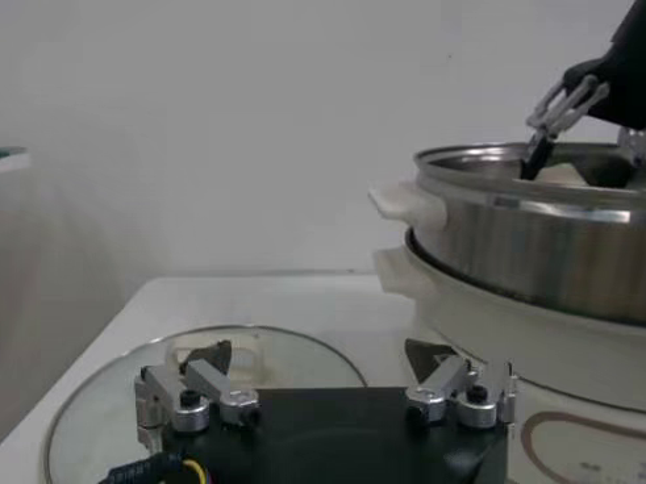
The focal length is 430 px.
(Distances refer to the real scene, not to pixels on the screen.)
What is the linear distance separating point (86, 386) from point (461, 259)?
0.38 m

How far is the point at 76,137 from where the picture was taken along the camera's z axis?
25.23 inches

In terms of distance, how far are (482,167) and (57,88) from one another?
604 millimetres

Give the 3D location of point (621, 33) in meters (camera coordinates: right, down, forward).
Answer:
(0.240, -0.168, 0.362)

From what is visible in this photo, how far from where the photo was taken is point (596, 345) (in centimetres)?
25.1

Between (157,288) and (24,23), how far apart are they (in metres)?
0.43

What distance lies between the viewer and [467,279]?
0.30 meters

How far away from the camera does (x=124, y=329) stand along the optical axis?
52.8 cm

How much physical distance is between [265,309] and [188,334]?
110mm

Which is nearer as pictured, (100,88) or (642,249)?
(642,249)

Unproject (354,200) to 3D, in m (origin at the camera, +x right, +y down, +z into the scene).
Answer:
(0.048, -0.064, 0.677)

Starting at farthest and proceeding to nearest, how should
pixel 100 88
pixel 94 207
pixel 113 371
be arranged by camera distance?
pixel 94 207 → pixel 100 88 → pixel 113 371

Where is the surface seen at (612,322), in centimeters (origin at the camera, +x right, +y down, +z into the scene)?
(15.6, 4.4, 24.1)

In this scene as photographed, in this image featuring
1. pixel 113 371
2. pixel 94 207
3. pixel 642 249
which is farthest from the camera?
pixel 94 207

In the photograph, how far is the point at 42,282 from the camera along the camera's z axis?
708 mm

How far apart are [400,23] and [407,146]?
0.553 ft

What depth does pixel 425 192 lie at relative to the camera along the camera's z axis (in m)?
0.33

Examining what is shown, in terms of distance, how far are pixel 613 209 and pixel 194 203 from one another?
569 millimetres

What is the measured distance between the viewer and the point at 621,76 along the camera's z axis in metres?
0.36

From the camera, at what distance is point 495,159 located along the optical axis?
451 millimetres

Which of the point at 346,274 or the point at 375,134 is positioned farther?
the point at 346,274

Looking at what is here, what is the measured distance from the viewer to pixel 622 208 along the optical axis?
0.747 ft
